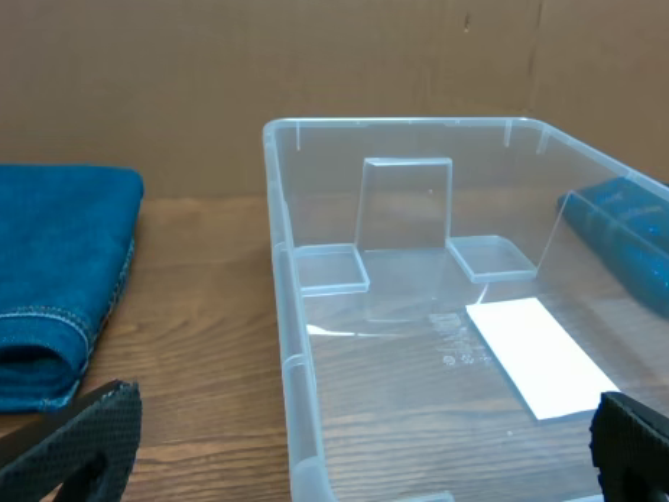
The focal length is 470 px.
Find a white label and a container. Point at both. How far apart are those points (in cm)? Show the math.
White label: pixel (559, 381), depth ≈ 34.0 cm
Container: pixel (444, 214), depth ≈ 48.7 cm
Offset in the image plane ≈ 14.3 cm
Depth offset = 48.7 − 34.0 = 14.7 cm
Total distance = √(offset in the image plane² + depth offset²) = √(14.3² + 14.7²) = 20.5 cm
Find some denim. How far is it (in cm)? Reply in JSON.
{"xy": [18, 232], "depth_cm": 38.4}
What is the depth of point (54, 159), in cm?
53.9
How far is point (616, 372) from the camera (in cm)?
35.3
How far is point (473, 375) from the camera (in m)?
0.342
